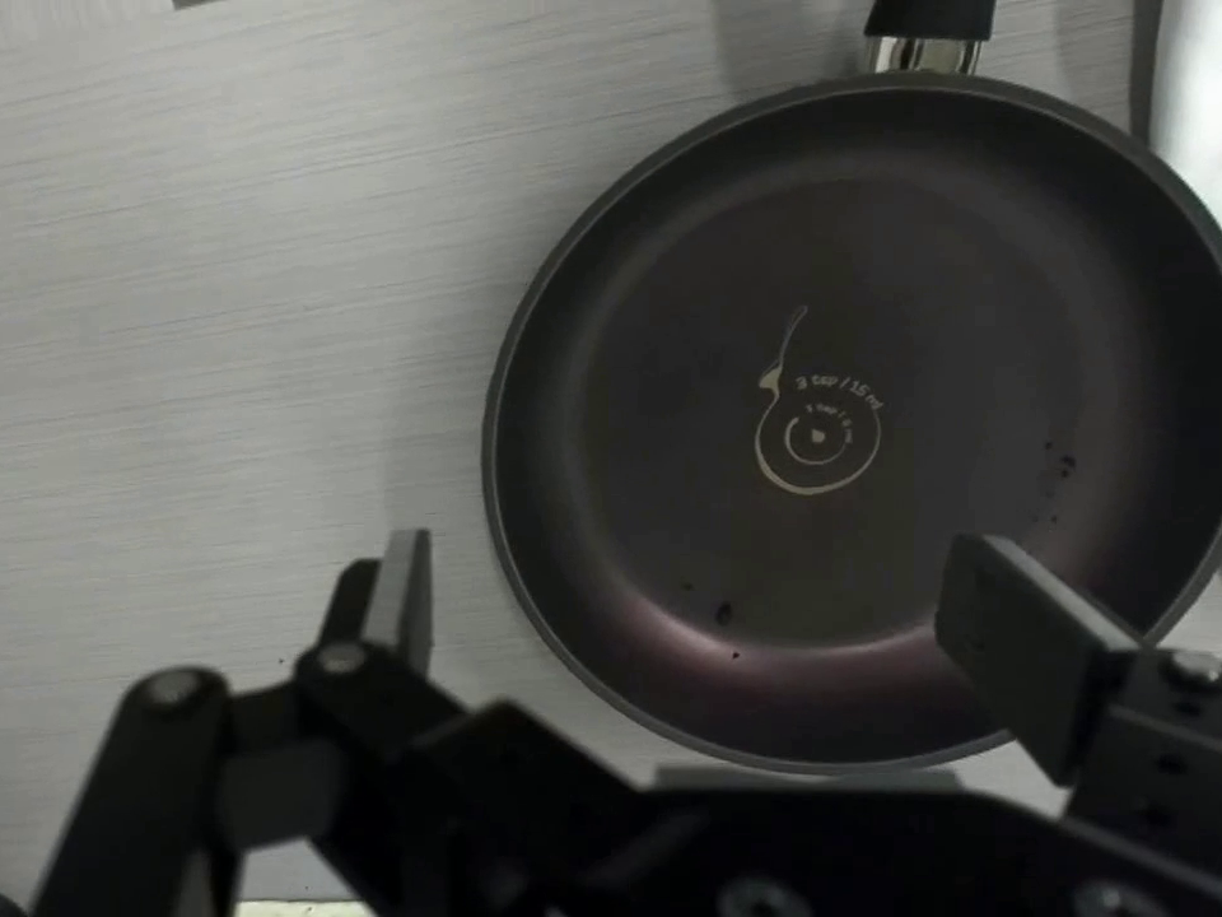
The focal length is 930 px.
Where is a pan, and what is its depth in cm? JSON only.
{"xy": [882, 339], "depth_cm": 43.0}
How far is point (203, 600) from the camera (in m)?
0.528
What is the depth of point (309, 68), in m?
0.418
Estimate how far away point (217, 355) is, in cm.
47.4
